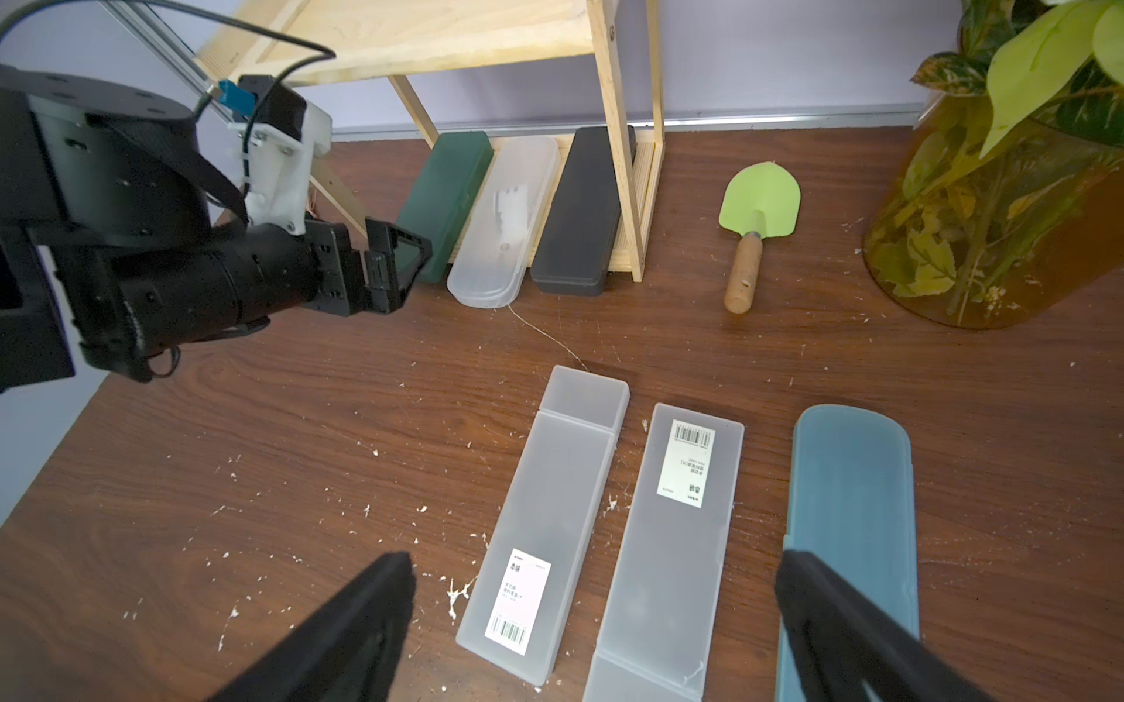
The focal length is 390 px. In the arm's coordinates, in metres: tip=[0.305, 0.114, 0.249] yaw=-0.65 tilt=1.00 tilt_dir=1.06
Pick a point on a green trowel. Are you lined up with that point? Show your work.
Green trowel: at (763, 191)
Where the gripper would land if lowered vertically: (648, 589)
Offset right in the image: about 0.146 m
Offset up in the image: about 0.340 m
Image right, in the arm's axes = (cos(yaw), sin(yaw)) = (cos(-0.65), sin(-0.65)) = (0.796, -0.605)
Image up, in the arm's axes = (-sin(yaw), cos(yaw)) = (0.605, 0.796)
Move = offset right * image right + offset up * image up = 0.146 * (0.796, -0.605) + 0.340 * (0.605, 0.796) = (0.322, 0.182) m
Goal = tip + move = (0.305, 0.114) + (0.322, 0.182) = (0.627, 0.296) m
Distance to move = sqrt(0.322^2 + 0.182^2) = 0.370 m
Lined up (within 0.02 m)? 0.370 >= 0.02, so no
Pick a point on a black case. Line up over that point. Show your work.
Black case: at (579, 232)
Where the gripper would land if lowered vertically: (648, 589)
Offset right in the image: about -0.042 m
Offset up in the image: about 0.293 m
Image right, in the arm's axes = (cos(yaw), sin(yaw)) = (cos(-0.65), sin(-0.65)) = (0.796, -0.605)
Image up, in the arm's axes = (-sin(yaw), cos(yaw)) = (0.605, 0.796)
Move = offset right * image right + offset up * image up = -0.042 * (0.796, -0.605) + 0.293 * (0.605, 0.796) = (0.144, 0.259) m
Goal = tip + move = (0.305, 0.114) + (0.144, 0.259) = (0.449, 0.373) m
Distance to move = sqrt(0.144^2 + 0.259^2) = 0.296 m
Lined up to begin with (within 0.02 m)? 0.296 >= 0.02, so no
